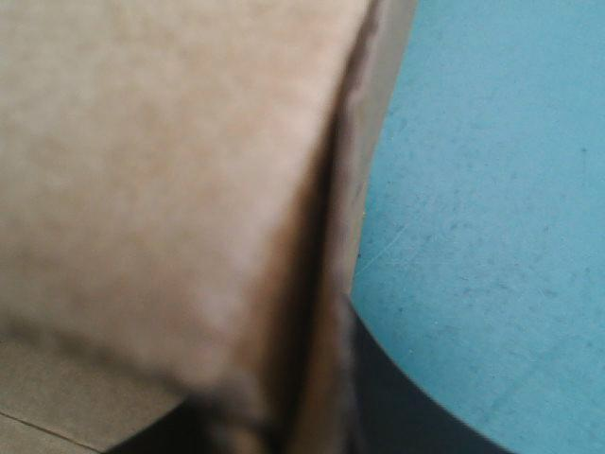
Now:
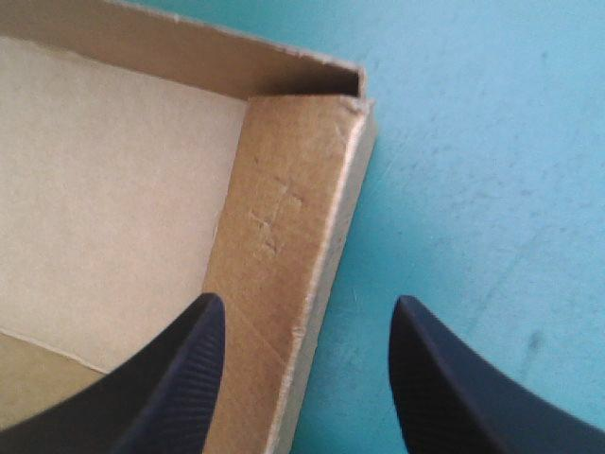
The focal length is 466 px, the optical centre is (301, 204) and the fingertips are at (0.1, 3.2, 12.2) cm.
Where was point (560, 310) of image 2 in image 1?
[575, 441]
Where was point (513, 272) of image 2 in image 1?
[526, 384]
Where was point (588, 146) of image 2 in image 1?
out of view
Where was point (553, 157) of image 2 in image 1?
[585, 259]
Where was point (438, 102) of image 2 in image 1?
[464, 175]
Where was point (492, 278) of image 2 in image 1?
[500, 386]
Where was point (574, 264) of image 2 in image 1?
[598, 388]
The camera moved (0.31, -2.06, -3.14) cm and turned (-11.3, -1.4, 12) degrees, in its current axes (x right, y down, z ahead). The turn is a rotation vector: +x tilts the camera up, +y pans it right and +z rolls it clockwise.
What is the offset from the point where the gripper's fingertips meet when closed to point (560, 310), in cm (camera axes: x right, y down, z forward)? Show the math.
Same point in image 1: (575, 441)
Lens distortion: small
Without the rotation = (575, 441) rotated by (11.3, 1.4, -12) degrees = (604, 280)
Parallax in x = 604 - 560 = 44 px
Pixels from centre = 604 - 301 = 303 px
Depth = (focal length × move right - pixels from centre × move ahead) / parallax = (466 × 0.31 - 303 × (-3.14)) / 44 = (144.46 - (-951.42)) / 44 = 1095.88 / 44 = 24.9 cm
Right of the camera ≈ 13.6 cm
Down from the camera ≈ 5.6 cm
Offset = (right, down, depth) - fingertips = (13.6, 5.6, 24.9) - (0.1, 3.2, 12.2) = (13.5, 2.4, 12.7) cm
Would closing now pinch that exact spot? no
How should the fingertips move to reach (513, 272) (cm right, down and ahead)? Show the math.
Same point in image 1: (526, 384)
Lens distortion: small
Without the rotation = (526, 384) rotated by (11.3, 1.4, -12) degrees = (552, 238)
Parallax in x = 552 - 513 = 39 px
Pixels from centre = 552 - 301 = 251 px
Depth = (focal length × move right - pixels from centre × move ahead) / parallax = (466 × 0.31 - 251 × (-3.14)) / 39 = (144.46 - (-788.14)) / 39 = 932.6 / 39 = 23.9 cm
Right of the camera = (x - centre x) × depth / focal length = (513 - 301) × 23.9 / 466 = 10.9 cm
Down from the camera = (y - centre y) × depth / focal length = (272 - 204) × 23.9 / 466 = 3.5 cm
Offset = (right, down, depth) - fingertips = (10.9, 3.5, 23.9) - (0.1, 3.2, 12.2) = (10.8, 0.3, 11.7) cm
Would closing now pinch that exact spot? no
